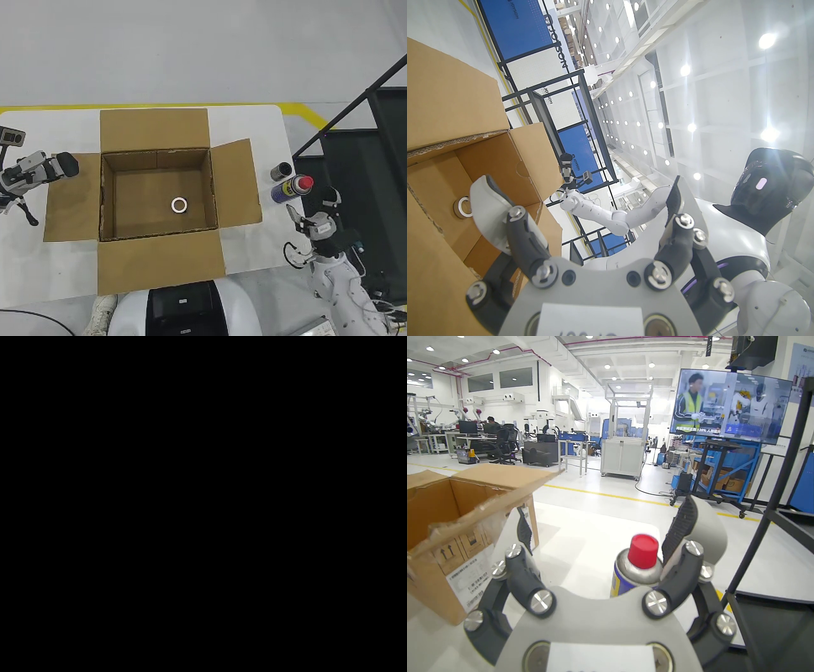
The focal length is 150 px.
### For the spot at pixel column 709, row 432 and the spray can near column 641, row 558, which is farther from the camera?
The spot at pixel column 709, row 432.

### Give me the depth of the spot at pixel column 489, row 542. Roughly is fine.
27 cm.

### How much distance separates the camera from the spot at pixel column 572, row 547? Roughly is fine.
43 cm.

### Estimate the distance between the camera and the spot at pixel column 511, row 617. Roughly is fine.
25 cm.

